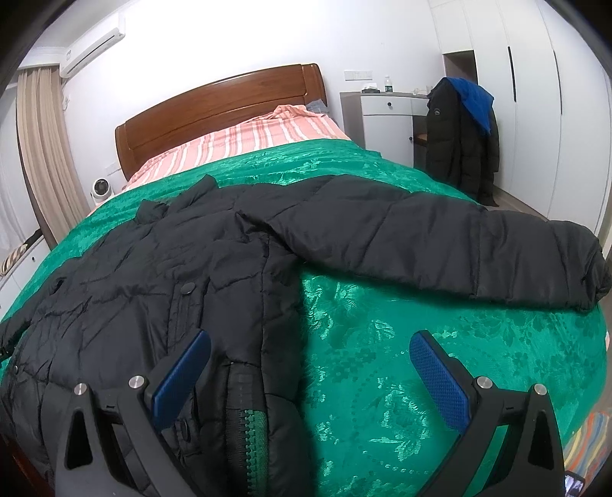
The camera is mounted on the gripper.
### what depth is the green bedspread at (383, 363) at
About 0.153m.

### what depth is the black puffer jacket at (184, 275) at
About 0.199m.

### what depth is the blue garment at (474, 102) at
About 1.014m.

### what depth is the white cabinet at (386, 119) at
About 1.462m.

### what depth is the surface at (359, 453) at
About 0.104m.

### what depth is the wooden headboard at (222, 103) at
About 1.507m.

